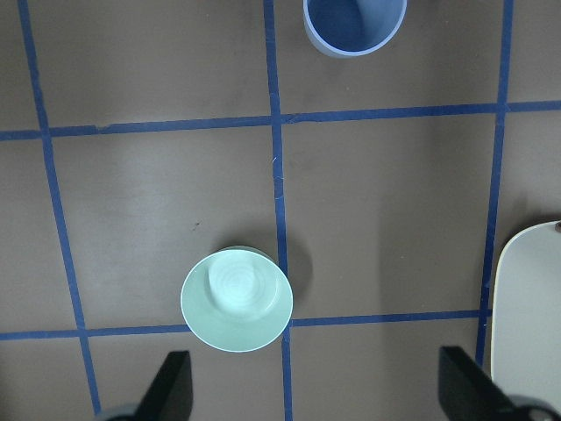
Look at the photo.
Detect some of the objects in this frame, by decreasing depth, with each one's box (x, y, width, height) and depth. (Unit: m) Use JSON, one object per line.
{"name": "light green cup", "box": [181, 246, 112, 107], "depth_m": 0.476}
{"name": "blue cup", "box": [303, 0, 104, 58], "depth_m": 0.402}

